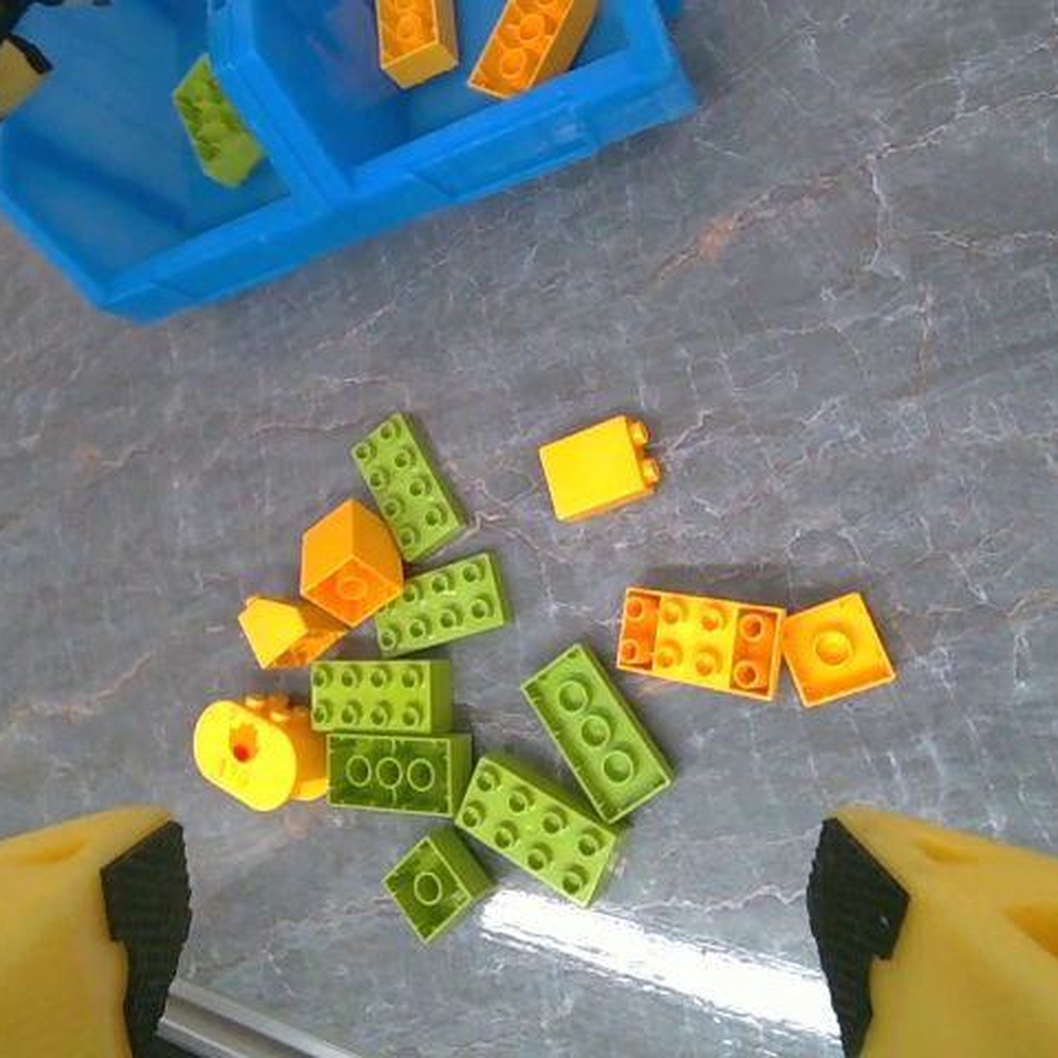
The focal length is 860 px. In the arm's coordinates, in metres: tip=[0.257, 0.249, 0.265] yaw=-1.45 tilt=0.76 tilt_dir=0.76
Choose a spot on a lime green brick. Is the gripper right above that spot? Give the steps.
Lime green brick: at (228, 153)
Spot straight below the gripper: (829, 702)
Error right in the image ~ -0.282 m
Error up in the image ~ 0.274 m
Image right, in the arm's axes = (cos(yaw), sin(yaw)) = (cos(-1.45), sin(-1.45)) = (0.121, -0.993)
Image up, in the arm's axes = (-sin(yaw), cos(yaw)) = (0.993, 0.121)
Move = error right * image right + error up * image up = -0.282 * (0.121, -0.993) + 0.274 * (0.993, 0.121) = (0.238, 0.313) m
Goal = tip + move = (0.257, 0.249) + (0.238, 0.313) = (0.495, 0.562) m
Length of the move = sqrt(0.238**2 + 0.313**2) = 0.393 m
Lined up (within 0.02 m)? 0.393 >= 0.02, so no
